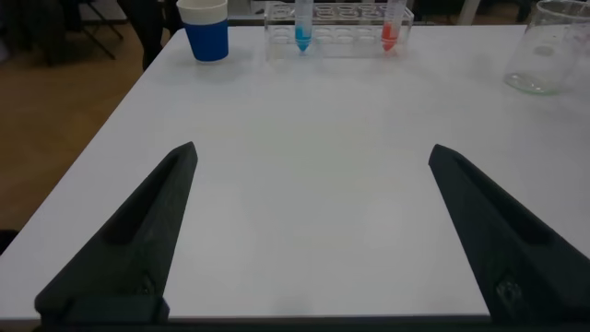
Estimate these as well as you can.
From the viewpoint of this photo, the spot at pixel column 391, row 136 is 358 mm away.
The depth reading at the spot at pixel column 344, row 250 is 249 mm.
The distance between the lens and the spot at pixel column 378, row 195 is 291 mm.
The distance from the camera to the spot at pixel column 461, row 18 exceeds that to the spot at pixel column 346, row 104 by 1324 mm.
